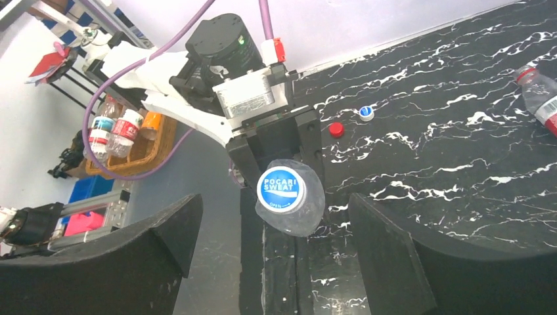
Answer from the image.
Of the point at <190, 84> and the point at <443, 103>, which is a longer way from the camera? the point at <443, 103>
What's the depth to the point at <306, 258>? 541 millimetres
Camera-to-point at <182, 135> range? 855 millimetres
Give the depth of the point at <85, 226> relative to the camera. 836 millimetres
Camera distance of the loose red cap seen at <335, 128>? 631 millimetres
